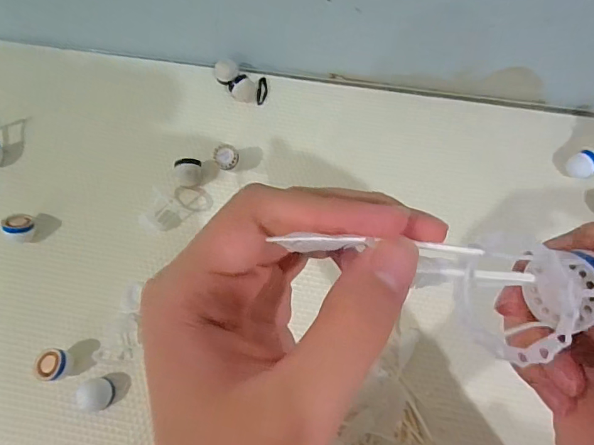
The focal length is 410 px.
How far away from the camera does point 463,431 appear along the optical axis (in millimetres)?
354

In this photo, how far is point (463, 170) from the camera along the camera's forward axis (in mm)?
456

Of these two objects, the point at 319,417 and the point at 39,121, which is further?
the point at 39,121

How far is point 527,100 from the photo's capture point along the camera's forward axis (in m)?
0.462

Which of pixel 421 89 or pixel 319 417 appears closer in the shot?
pixel 319 417

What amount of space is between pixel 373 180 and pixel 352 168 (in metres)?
0.027

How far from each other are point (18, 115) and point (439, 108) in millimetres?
481

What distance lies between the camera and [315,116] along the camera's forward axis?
47.7 cm

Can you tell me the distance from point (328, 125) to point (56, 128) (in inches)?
12.01

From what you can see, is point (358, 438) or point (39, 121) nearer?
point (358, 438)

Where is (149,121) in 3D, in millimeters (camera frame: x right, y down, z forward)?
(-166, -114, 466)

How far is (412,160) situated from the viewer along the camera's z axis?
0.463 meters

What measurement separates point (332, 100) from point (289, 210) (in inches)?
15.08

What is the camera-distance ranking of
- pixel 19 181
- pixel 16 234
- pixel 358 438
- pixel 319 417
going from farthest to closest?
pixel 19 181, pixel 16 234, pixel 358 438, pixel 319 417

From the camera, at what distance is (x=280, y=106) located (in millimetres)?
477

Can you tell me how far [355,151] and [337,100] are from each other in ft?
0.225

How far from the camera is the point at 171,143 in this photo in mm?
454

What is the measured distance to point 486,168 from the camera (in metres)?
0.452

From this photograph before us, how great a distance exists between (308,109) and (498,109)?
21.7cm

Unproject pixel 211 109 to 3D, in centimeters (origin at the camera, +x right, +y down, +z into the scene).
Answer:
(-9.7, -12.8, 47.2)

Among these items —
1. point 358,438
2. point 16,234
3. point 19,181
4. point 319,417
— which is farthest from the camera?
point 19,181

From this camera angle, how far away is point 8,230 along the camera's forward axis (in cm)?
40.0

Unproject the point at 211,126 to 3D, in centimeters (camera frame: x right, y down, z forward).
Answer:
(-9.5, -10.7, 46.3)
